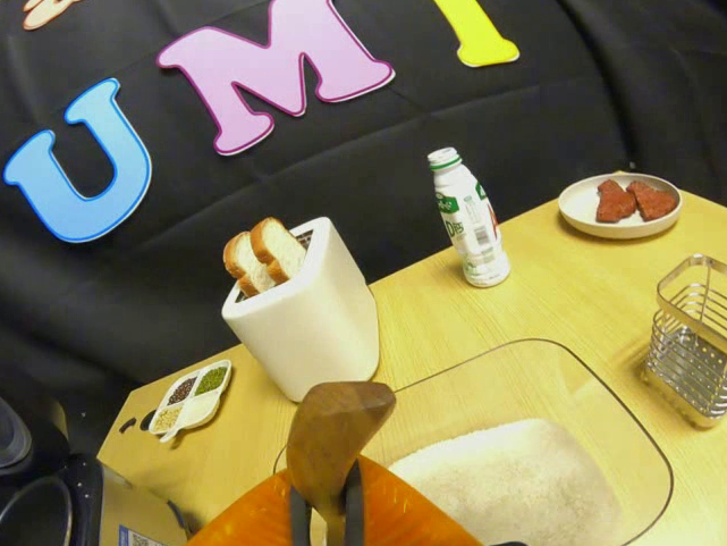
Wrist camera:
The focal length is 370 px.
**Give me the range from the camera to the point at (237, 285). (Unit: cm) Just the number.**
38.6

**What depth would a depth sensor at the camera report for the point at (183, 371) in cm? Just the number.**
61.8

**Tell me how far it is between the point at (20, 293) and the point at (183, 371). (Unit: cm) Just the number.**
40.4

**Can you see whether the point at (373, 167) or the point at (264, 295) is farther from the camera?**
point at (373, 167)

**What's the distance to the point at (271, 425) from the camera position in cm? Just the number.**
37.8

